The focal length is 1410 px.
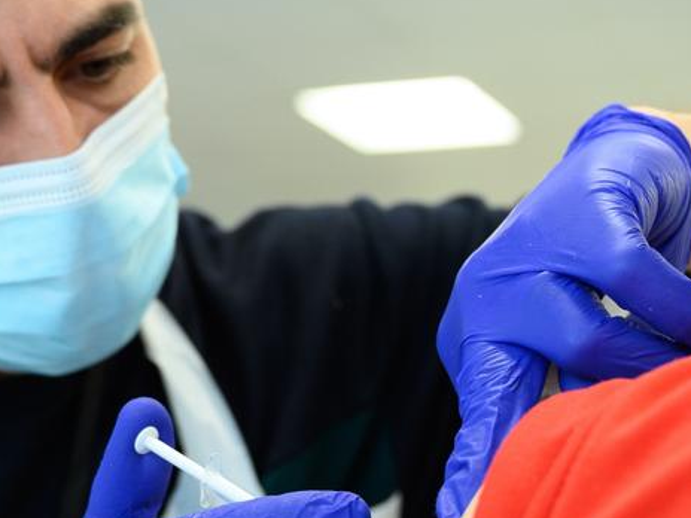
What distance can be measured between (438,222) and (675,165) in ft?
1.79

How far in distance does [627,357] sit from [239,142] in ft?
20.2

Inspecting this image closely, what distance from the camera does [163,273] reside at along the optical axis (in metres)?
1.42

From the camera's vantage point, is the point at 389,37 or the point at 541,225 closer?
the point at 541,225

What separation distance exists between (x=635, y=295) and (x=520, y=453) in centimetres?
31

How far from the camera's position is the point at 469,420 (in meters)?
0.97

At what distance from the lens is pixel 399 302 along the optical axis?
1.63 m

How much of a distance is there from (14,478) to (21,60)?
1.40 feet

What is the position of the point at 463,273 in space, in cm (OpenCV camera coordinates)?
(9, 1, 106)

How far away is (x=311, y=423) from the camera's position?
1.53 m

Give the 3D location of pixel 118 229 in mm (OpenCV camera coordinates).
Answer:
(-216, -28, 1337)

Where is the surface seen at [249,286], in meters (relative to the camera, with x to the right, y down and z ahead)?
(-0.11, 0.03, 1.61)

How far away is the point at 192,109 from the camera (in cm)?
650

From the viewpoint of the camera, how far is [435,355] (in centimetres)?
160

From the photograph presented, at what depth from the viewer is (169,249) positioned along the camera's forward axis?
56.1 inches

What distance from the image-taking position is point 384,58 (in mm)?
5792

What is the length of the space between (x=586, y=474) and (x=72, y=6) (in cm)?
81

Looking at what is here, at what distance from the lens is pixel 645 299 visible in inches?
37.2

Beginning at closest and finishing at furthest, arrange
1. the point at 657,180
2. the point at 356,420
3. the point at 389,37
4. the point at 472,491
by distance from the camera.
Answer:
the point at 472,491 → the point at 657,180 → the point at 356,420 → the point at 389,37

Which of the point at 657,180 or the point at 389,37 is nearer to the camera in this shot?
the point at 657,180

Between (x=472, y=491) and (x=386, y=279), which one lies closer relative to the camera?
(x=472, y=491)

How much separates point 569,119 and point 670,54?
0.98m

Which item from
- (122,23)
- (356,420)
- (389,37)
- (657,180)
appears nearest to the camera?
(657,180)
